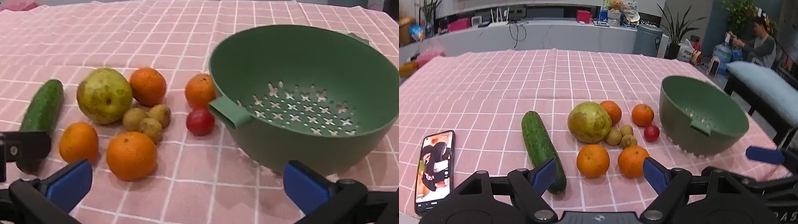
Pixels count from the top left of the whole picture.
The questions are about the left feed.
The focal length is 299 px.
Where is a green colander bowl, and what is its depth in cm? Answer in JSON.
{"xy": [309, 98], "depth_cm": 34.9}
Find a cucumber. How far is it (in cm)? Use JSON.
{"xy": [42, 118], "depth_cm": 31.3}
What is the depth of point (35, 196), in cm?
7.2
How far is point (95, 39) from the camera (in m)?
0.549
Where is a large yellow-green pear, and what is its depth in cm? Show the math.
Pixel: (104, 95)
Opposite edges: (84, 78), (124, 113)
Apparent span = sqrt((124 - 84)**2 + (113 - 78)**2) = 53 px
Real span ~ 5.8 cm
Distance = focal length * real span / apparent span = 299 * 5.8 / 53 = 32.7 cm
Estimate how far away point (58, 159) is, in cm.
29.3
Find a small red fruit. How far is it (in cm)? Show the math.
Pixel: (200, 121)
Opposite edges: (186, 122), (215, 122)
Apparent span = 215 - 186 = 29 px
Real span ~ 3.0 cm
Distance = focal length * real span / apparent span = 299 * 3.0 / 29 = 30.9 cm
